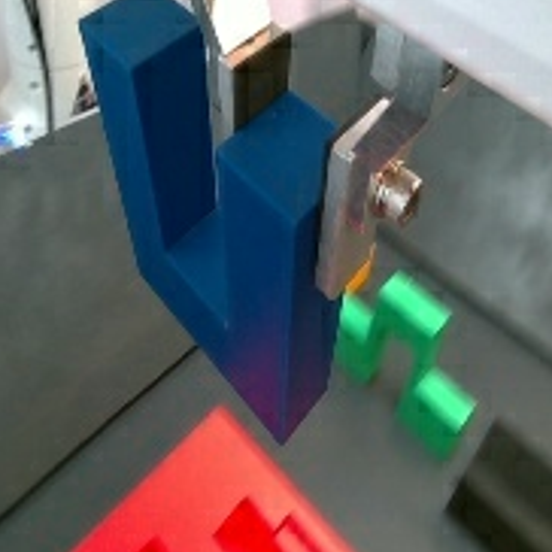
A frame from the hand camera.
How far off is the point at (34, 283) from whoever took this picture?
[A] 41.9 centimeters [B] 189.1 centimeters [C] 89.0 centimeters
[A] 41.9 centimeters
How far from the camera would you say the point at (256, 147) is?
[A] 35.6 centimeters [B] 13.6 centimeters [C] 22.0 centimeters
[B] 13.6 centimeters
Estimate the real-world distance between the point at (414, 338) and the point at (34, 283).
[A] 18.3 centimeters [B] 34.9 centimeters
[B] 34.9 centimeters
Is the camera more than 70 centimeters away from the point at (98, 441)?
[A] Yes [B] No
[B] No
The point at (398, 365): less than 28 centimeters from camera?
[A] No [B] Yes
[A] No
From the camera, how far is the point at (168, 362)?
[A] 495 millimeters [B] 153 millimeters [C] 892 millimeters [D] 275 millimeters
[A] 495 millimeters
